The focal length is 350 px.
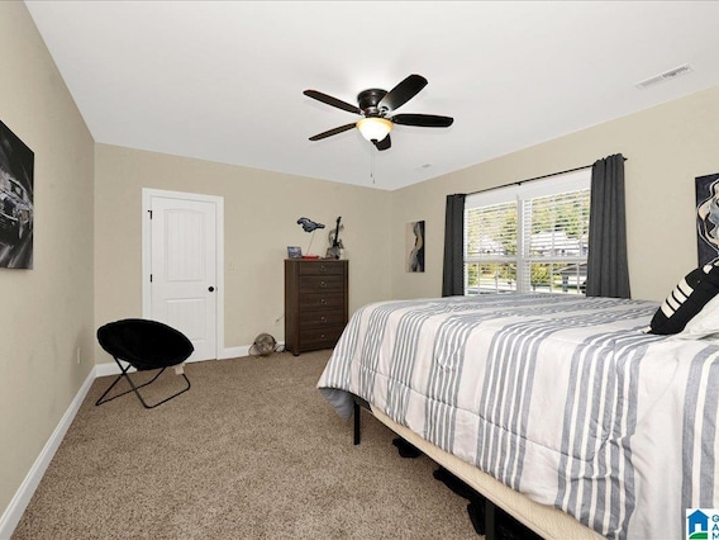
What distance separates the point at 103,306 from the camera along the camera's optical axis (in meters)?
3.78

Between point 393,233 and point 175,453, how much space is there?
4.46m

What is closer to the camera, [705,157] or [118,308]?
[705,157]

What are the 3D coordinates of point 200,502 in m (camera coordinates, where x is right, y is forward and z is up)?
(-0.76, 1.68, -1.12)

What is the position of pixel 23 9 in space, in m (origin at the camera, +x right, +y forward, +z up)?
(-1.72, 1.80, 1.33)

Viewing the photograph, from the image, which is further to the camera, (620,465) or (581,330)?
(581,330)

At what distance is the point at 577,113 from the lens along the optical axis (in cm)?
305

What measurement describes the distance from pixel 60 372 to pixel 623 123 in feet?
16.0

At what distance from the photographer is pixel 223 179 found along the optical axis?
4450 mm

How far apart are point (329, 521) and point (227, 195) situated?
390 centimetres

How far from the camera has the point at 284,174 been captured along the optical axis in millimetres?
4882

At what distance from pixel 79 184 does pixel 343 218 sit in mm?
3230

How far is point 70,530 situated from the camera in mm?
1516

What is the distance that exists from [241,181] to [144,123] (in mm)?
1396

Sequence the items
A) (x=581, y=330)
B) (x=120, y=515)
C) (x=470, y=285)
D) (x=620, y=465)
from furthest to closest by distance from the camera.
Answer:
(x=470, y=285) → (x=120, y=515) → (x=581, y=330) → (x=620, y=465)

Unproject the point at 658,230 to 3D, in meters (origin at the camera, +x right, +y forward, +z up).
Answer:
(2.54, 2.94, 0.34)

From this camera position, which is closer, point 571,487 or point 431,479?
point 571,487

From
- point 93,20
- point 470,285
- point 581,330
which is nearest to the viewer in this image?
point 581,330

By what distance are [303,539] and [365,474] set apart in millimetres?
519

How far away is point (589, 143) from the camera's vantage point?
3350mm

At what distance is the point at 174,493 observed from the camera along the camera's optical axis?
1754 millimetres

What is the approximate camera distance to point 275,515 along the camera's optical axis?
159cm

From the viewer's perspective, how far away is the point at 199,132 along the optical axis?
348 centimetres
